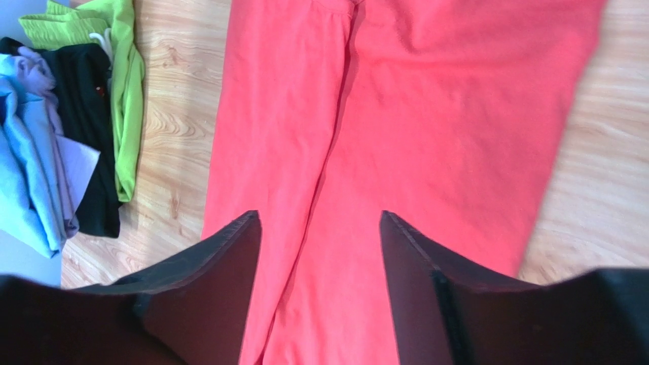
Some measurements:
Along the camera's viewing axis, how much farther is the green cloth at pixel 125,92 than point 317,156? [inches] Number only. Answer 'null' if you can't see it. -> 4.7
Compute the depth of point 304,60 in camera coordinates. [inches] Number only. -> 11.2
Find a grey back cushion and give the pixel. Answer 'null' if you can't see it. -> null
Locate a black cloth and estimate the distance from the camera (inches). Answer 'null' if you can't see it. -> 88,114, 15.1 inches
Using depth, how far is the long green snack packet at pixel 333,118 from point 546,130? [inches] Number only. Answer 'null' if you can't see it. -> null
